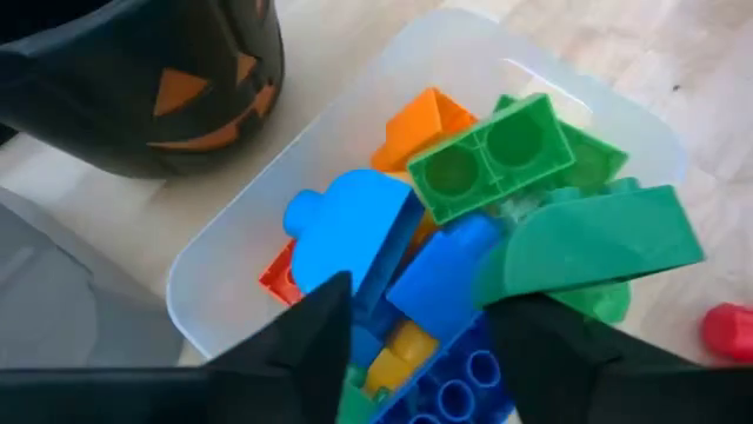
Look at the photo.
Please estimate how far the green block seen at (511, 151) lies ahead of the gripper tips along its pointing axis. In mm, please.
Something like 56mm.
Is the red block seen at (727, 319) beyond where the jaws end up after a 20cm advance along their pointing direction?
no
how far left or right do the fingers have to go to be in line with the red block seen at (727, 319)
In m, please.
0.17m to the right.
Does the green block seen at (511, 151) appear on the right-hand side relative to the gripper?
yes
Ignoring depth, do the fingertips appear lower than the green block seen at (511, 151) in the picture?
Yes.
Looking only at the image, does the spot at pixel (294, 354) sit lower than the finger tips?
Yes.
